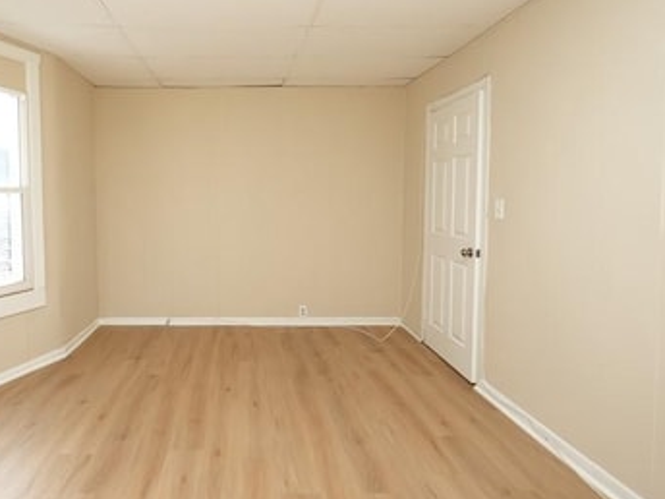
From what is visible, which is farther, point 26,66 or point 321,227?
point 321,227

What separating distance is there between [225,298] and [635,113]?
356cm

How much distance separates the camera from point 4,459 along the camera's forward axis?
1.97m

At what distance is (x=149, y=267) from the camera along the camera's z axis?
4254 millimetres

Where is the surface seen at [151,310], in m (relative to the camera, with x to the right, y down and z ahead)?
(-1.93, 0.63, 4.29)

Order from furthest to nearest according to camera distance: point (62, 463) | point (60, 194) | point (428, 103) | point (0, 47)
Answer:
point (428, 103)
point (60, 194)
point (0, 47)
point (62, 463)

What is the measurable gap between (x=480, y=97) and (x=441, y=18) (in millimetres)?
632

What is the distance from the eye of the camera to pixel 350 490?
208cm

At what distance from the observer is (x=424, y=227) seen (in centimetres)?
419

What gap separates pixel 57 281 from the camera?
3.20 m

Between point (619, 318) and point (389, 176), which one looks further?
point (389, 176)

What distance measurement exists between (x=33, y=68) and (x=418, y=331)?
3972 millimetres

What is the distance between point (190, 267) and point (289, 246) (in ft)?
3.47

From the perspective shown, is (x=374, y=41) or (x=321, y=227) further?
(x=321, y=227)

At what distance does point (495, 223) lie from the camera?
10.1ft

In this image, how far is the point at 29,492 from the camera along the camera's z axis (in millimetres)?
1780

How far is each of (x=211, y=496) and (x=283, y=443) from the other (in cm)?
54

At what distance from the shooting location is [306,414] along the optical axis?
107 inches

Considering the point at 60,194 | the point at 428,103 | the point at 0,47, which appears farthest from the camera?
the point at 428,103

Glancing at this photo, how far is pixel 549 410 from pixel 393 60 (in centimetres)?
271

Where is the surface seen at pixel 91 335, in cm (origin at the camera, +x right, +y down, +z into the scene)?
(-235, 83, 386)

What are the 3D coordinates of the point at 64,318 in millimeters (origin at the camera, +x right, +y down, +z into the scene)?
(-2270, 577, 3310)

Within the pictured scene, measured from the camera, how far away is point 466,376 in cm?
343
